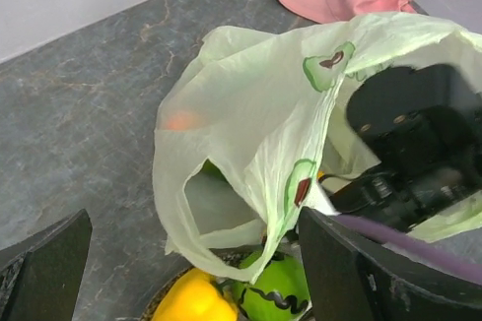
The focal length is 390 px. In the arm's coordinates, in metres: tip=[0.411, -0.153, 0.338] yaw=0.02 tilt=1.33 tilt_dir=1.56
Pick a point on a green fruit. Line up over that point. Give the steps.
Green fruit: pixel (276, 299)
Where the gripper would land: (161, 302)
Error right in the image ≈ 0.111 m
Error up in the image ≈ 0.001 m
Image right, in the arm's axes = (cos(yaw), sin(yaw)) = (cos(0.02), sin(0.02)) = (1.000, 0.020)
Image up, in the arm's axes = (-sin(yaw), cos(yaw)) = (-0.020, 1.000)
Move = error right × image right + error up × image up = 0.111 × (1.000, 0.020) + 0.001 × (-0.020, 1.000) = (0.111, 0.003) m
New position = tip + move = (0.411, -0.153) + (0.111, 0.003) = (0.522, -0.150) m
Distance to move = √(0.111² + 0.003²) = 0.111 m
Lined up to begin with (within 0.02 m)? 0.111 ≥ 0.02, so no
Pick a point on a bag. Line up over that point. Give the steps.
Bag: pixel (254, 110)
Where the gripper would land: (161, 302)
Error right in the image ≈ 0.073 m
Error up in the image ≈ 0.154 m
Image right, in the arm's axes = (cos(yaw), sin(yaw)) = (cos(0.02), sin(0.02)) = (1.000, 0.020)
Image up, in the arm's axes = (-sin(yaw), cos(yaw)) = (-0.020, 1.000)
Move = error right × image right + error up × image up = 0.073 × (1.000, 0.020) + 0.154 × (-0.020, 1.000) = (0.070, 0.155) m
New position = tip + move = (0.411, -0.153) + (0.070, 0.155) = (0.481, 0.002) m
Distance to move = √(0.070² + 0.155²) = 0.170 m
Lined up to begin with (within 0.02 m)? 0.170 ≥ 0.02, so no
